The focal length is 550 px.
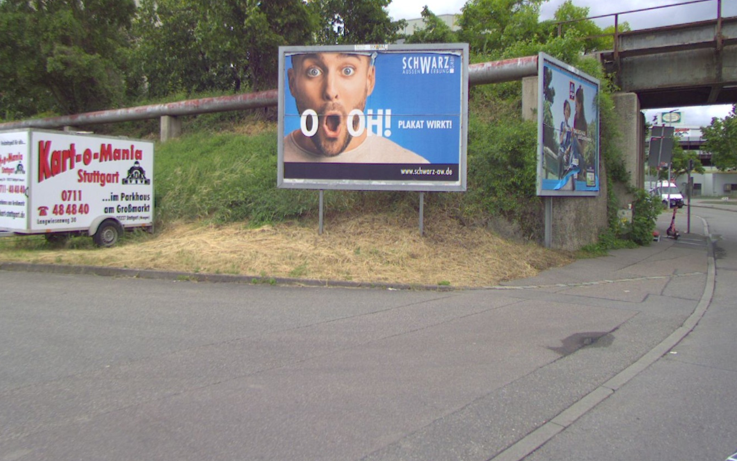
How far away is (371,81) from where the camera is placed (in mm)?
10920

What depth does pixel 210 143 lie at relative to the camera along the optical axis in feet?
55.7

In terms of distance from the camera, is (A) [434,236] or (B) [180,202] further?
(B) [180,202]

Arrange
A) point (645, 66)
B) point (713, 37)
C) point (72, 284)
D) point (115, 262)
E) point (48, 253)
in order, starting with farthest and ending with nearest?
point (645, 66), point (713, 37), point (48, 253), point (115, 262), point (72, 284)

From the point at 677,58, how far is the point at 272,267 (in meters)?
14.3

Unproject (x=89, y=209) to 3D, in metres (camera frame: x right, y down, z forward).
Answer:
(-5.76, -0.38, 10.75)

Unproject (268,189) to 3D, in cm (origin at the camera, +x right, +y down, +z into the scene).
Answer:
(-234, -89, 1252)

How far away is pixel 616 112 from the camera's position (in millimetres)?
16634

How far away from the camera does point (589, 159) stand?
13.8 m

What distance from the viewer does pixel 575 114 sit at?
42.5 feet

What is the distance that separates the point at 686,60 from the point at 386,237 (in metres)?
11.6

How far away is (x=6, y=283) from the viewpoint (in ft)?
24.1

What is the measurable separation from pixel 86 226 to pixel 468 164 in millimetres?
7818

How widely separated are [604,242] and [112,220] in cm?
1145

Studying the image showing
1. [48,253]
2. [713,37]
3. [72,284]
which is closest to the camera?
[72,284]

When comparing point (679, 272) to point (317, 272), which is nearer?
point (317, 272)

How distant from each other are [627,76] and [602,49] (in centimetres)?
131

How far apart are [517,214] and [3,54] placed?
2436cm

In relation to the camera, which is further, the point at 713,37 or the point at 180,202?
the point at 713,37

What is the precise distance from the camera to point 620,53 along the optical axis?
16627mm

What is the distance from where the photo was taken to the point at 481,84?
16525mm

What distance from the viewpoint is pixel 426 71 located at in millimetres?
10909

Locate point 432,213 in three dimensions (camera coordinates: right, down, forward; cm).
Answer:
(133, -36, 1177)
